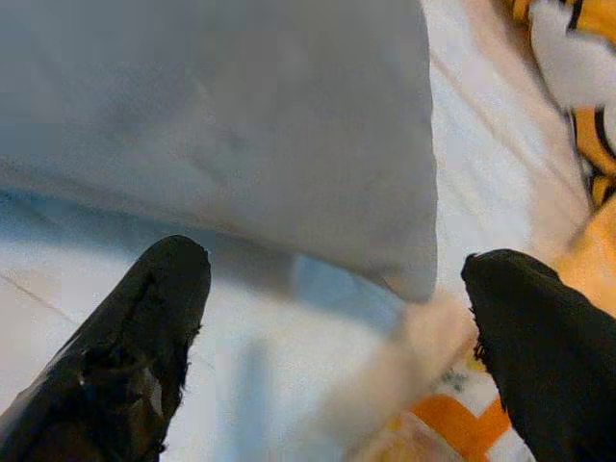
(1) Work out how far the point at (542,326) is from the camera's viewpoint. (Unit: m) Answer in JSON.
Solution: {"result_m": 0.073}
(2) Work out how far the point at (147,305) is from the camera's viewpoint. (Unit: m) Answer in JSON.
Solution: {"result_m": 0.070}
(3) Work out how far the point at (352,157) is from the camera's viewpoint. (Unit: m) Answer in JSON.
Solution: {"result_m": 0.148}
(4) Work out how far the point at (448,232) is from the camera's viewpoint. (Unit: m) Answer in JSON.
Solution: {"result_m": 0.272}
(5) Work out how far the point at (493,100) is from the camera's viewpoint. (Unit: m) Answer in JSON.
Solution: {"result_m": 0.354}
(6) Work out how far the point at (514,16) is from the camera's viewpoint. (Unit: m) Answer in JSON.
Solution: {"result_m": 0.363}
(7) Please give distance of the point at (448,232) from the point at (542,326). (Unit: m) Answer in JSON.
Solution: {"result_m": 0.206}
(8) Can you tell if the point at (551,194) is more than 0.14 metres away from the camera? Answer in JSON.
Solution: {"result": true}
